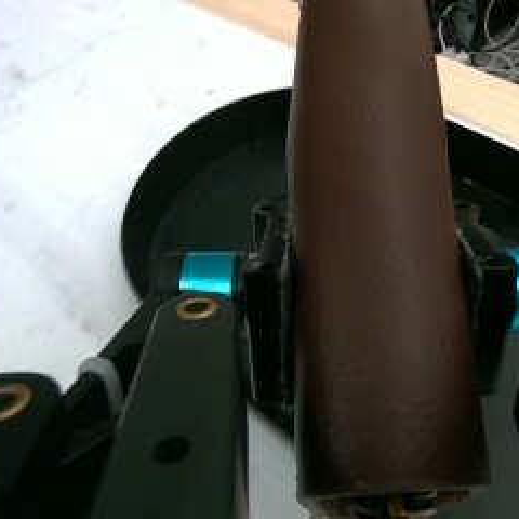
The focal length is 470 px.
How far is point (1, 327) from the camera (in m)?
0.205
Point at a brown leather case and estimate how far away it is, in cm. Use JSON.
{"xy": [390, 427], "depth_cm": 7.5}
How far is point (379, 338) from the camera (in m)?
0.079
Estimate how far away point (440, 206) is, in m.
0.092
